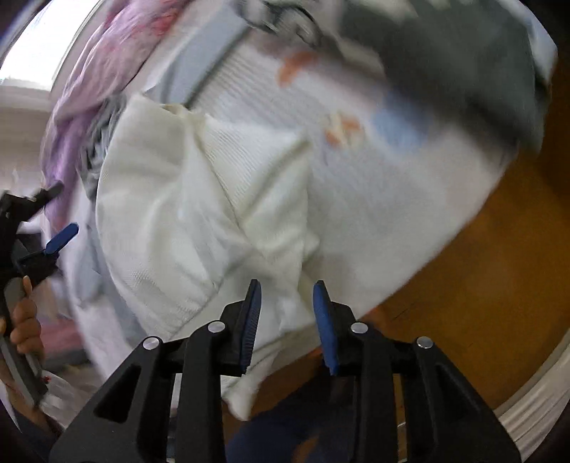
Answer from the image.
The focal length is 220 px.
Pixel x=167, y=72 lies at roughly 13.9 inches from the camera.
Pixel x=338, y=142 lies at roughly 8.5 inches from the camera.
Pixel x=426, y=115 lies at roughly 6.9 inches from the camera.
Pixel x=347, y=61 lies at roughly 7.9 inches from the camera.
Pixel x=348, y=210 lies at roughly 8.9 inches from the camera.
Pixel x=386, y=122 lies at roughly 7.7 inches from the camera.
